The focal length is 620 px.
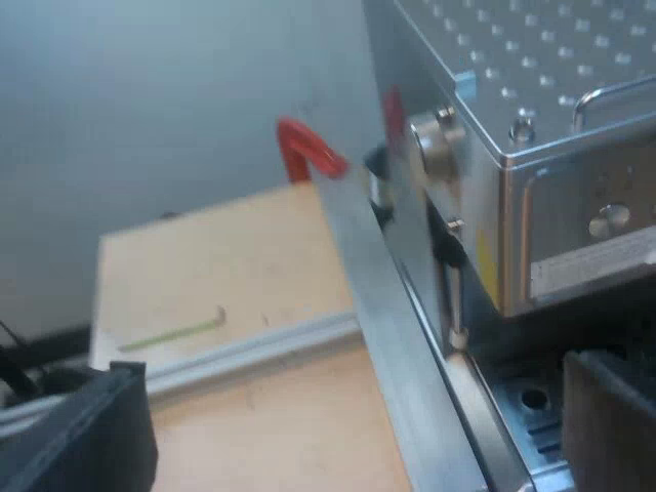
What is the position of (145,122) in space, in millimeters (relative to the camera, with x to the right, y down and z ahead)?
(-328, -239, 1073)

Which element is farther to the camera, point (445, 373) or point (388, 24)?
point (445, 373)

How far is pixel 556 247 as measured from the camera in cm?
29.3

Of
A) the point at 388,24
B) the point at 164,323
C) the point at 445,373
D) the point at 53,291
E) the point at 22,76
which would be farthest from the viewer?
the point at 53,291

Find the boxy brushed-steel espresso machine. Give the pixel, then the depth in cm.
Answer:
(533, 205), 27.4 cm

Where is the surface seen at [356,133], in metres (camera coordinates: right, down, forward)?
(0.024, -0.157, 0.762)

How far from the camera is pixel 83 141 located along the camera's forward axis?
3.548ft

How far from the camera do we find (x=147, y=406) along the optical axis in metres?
0.119

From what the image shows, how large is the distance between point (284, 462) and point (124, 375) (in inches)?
17.71

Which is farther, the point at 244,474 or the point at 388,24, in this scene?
the point at 244,474

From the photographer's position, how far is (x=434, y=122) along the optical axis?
0.327m

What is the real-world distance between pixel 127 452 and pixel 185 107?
102.4cm

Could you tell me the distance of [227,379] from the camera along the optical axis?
59.8cm

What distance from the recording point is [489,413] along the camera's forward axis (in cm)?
47.0

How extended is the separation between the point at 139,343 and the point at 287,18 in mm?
589

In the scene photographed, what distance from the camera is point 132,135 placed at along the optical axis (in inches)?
42.77

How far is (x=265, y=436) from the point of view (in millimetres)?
553

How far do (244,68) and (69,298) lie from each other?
2.098 feet
